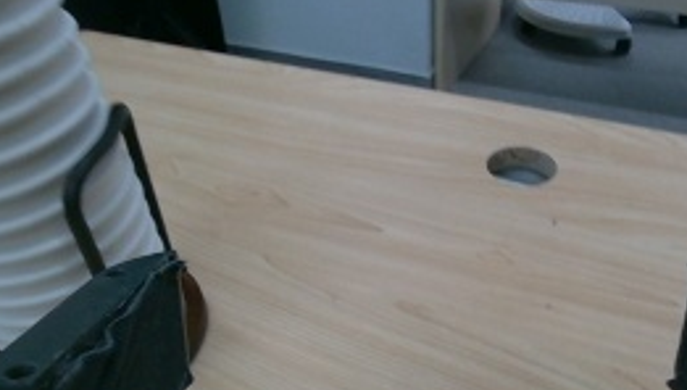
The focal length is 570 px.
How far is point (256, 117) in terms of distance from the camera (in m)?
0.493

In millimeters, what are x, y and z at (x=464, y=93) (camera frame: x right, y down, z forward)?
(357, -295, 1681)

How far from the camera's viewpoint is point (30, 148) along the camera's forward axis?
197 mm

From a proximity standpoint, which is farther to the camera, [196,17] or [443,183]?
[196,17]

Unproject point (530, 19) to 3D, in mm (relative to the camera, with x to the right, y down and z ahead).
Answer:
(626, -582, 1916)

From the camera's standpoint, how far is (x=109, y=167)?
222mm

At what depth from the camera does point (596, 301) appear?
0.979 ft

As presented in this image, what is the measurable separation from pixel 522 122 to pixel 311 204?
0.186m

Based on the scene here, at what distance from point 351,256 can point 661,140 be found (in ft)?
0.836

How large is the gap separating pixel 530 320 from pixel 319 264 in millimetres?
126

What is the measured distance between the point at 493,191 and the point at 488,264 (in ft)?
0.234

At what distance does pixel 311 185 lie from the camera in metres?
0.408

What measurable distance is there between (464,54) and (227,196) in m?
1.491

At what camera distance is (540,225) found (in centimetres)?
35.1

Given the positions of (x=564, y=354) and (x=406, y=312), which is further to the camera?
(x=406, y=312)

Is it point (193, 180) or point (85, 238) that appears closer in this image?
point (85, 238)

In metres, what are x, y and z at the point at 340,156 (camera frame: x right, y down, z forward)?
(-0.001, -0.028, 0.433)

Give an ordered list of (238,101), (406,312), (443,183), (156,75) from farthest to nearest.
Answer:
(156,75) > (238,101) > (443,183) > (406,312)

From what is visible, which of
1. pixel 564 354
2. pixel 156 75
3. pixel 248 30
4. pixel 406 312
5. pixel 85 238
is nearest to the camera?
pixel 85 238

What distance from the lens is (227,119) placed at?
0.495 m

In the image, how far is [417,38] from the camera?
5.235 ft

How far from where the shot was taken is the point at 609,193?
37.0 centimetres

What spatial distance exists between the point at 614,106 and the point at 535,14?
506 mm
